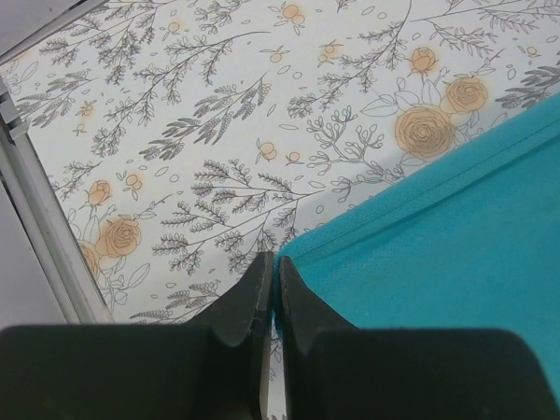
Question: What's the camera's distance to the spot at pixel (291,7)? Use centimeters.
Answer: 28.6 centimeters from the camera.

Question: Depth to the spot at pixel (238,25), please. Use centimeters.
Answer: 28.7 centimeters or so.

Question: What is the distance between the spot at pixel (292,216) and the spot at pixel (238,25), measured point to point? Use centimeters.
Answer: The distance is about 15.9 centimeters.

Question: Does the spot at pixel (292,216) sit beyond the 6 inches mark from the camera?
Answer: yes

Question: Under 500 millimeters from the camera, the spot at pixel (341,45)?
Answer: yes

